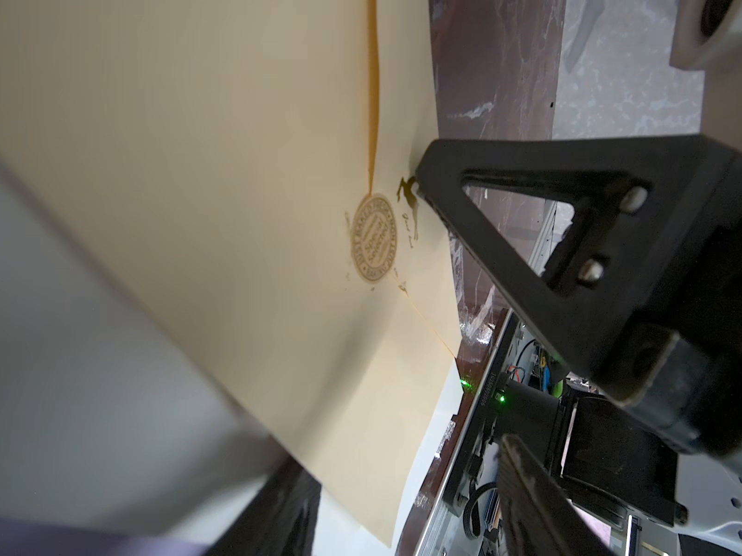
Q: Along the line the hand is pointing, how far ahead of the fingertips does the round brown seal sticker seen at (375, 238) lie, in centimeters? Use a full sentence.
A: Counting only the direction the gripper points, the round brown seal sticker seen at (375, 238) is ahead of the jaw tips by 3.6 centimeters.
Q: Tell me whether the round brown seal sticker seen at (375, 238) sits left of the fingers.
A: yes
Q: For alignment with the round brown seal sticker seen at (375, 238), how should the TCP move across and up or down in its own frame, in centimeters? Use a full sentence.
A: The alignment correction needed for the round brown seal sticker seen at (375, 238) in the tool frame is 1.1 centimeters left and 5.2 centimeters up.
